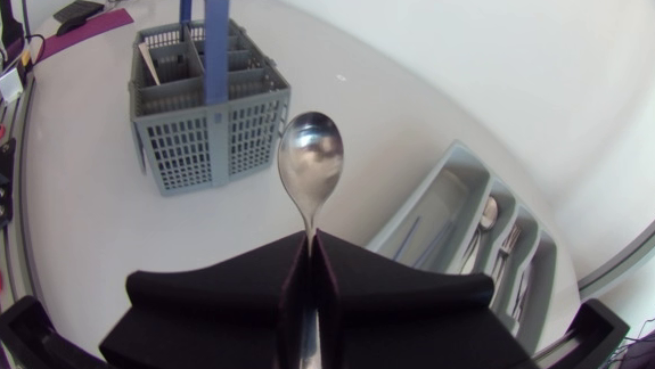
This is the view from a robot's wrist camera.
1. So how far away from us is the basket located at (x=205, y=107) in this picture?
18.6 cm.
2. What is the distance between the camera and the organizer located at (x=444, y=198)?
37.6 cm.
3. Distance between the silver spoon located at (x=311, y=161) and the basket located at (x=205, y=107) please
13.4 cm.
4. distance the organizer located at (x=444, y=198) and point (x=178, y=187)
36.8 cm.
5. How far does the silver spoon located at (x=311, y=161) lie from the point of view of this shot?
10.2 cm.
